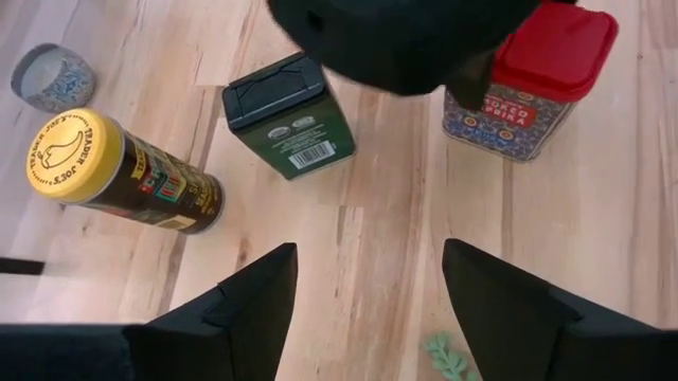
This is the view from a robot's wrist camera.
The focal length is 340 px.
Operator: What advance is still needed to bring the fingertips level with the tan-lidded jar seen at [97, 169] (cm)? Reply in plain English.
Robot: The forward offset of the tan-lidded jar seen at [97, 169] from the gripper's fingertips along the approach axis is 6.2 centimetres.
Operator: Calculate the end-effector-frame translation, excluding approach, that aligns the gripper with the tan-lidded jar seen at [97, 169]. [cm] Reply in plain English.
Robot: You point straight at the tan-lidded jar seen at [97, 169] after moving 12.9 centimetres left and 1.0 centimetres up.
